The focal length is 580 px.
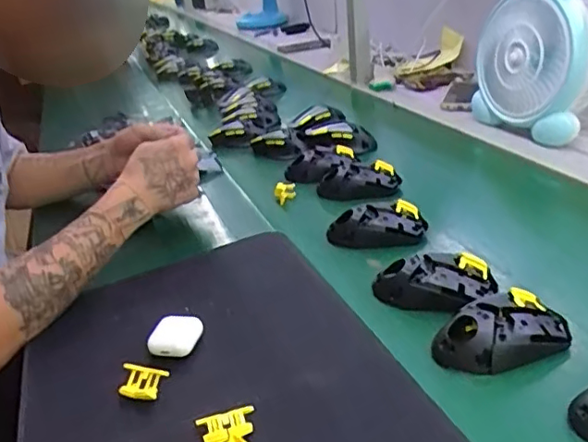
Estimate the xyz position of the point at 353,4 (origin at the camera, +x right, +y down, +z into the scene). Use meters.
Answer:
(0.136, -0.493, 1.308)

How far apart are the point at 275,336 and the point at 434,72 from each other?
3.556ft

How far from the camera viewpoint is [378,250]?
2.241ft

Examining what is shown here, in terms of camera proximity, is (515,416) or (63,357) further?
(63,357)

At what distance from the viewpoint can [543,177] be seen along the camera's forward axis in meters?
1.033

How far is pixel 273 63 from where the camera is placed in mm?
2653

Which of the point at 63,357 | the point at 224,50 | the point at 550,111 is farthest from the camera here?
the point at 224,50

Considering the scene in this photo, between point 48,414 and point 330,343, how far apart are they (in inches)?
9.79

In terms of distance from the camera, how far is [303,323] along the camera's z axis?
1.782ft

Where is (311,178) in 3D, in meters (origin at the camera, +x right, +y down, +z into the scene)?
(0.026, -0.064, 0.879)

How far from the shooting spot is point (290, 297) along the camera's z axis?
57.9cm

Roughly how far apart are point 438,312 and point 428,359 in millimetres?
66

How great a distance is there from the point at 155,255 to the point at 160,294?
0.099m

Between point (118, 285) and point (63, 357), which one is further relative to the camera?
point (118, 285)

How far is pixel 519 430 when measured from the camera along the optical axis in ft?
1.444

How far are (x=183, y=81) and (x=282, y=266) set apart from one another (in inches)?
45.13

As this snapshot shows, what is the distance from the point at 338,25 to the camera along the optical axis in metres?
2.201

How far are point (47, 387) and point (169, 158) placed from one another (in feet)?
0.977

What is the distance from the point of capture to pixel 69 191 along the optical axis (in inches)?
35.26

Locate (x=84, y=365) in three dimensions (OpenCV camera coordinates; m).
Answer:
(-0.195, 0.134, 0.536)

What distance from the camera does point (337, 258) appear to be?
0.686 metres

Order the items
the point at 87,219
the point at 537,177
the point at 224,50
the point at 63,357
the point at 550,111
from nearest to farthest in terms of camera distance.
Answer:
the point at 63,357, the point at 87,219, the point at 550,111, the point at 537,177, the point at 224,50

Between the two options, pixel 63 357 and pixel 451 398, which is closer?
pixel 451 398
